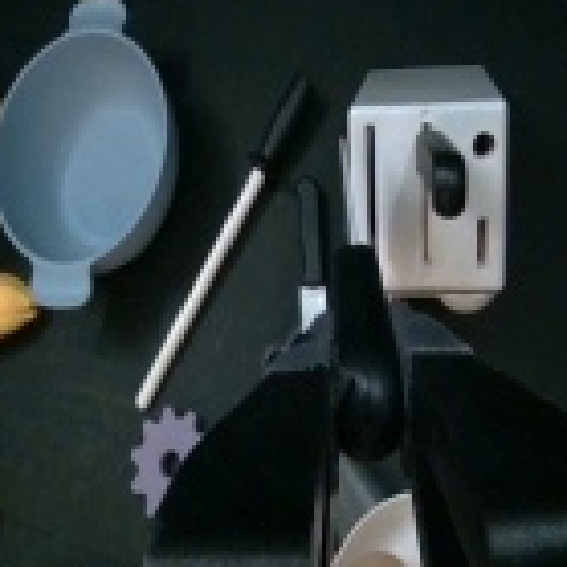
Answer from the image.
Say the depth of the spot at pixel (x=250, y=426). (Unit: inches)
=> 3.8 inches
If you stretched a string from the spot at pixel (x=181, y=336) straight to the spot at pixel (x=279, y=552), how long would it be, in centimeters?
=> 36.8 centimeters
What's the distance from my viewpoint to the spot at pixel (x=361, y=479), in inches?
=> 14.9 inches
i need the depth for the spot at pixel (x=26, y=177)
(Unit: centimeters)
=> 46.5 centimeters
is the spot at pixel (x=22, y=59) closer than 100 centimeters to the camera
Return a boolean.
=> true
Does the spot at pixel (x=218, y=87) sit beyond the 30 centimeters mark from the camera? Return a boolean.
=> true
